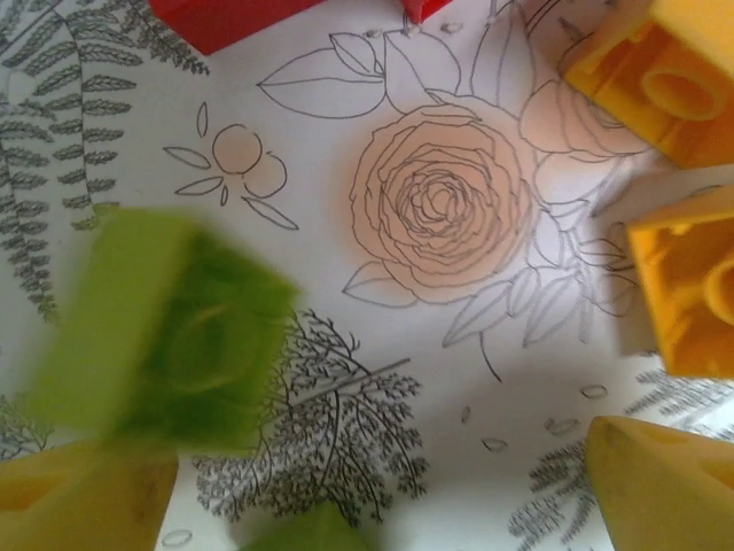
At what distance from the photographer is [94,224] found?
0.098 meters

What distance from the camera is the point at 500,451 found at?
0.331 ft

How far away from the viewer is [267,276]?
0.097 m

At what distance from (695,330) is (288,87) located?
0.094m

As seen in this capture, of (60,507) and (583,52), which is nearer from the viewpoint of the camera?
(60,507)

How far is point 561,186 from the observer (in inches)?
3.60

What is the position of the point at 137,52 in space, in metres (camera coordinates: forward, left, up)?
(0.092, 0.049, 0.046)

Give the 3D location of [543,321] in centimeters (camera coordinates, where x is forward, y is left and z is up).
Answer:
(9.6, -3.7, -1.0)

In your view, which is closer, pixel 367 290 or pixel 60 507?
pixel 60 507

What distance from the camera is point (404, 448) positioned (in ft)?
0.335

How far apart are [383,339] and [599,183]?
5.5cm

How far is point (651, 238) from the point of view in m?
0.084

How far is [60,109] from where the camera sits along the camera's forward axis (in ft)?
0.310

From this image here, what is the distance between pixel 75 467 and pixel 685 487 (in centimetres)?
9.5

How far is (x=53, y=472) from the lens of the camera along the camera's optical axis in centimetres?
7.1
